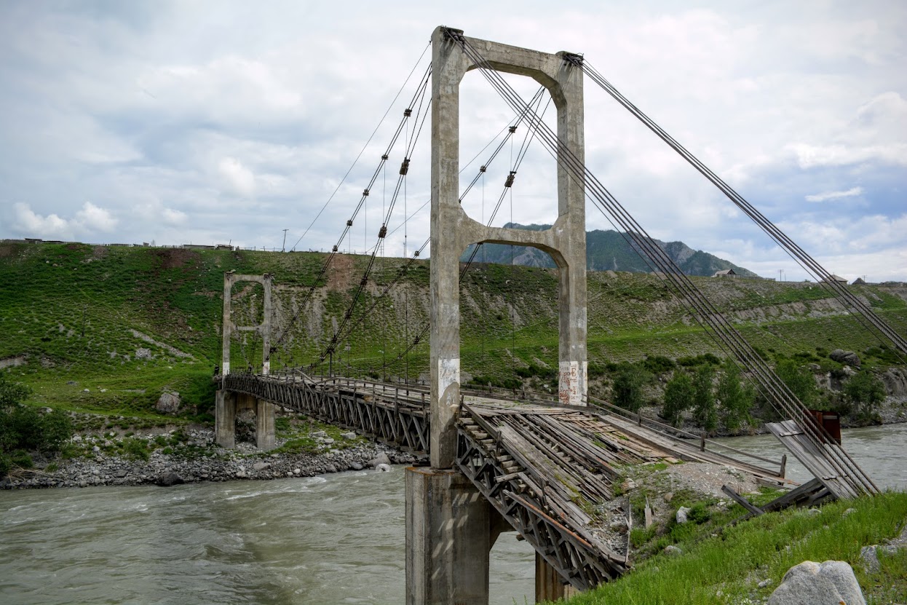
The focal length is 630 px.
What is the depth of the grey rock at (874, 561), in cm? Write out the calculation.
Endpoints: (860, 551), (896, 551)
Real size ≈ 35.9 cm
Size in the image = 896 - 860 = 36 px
Depth = focal length × real size / size in the image = 630 × 35.9 / 36 = 628.2 cm
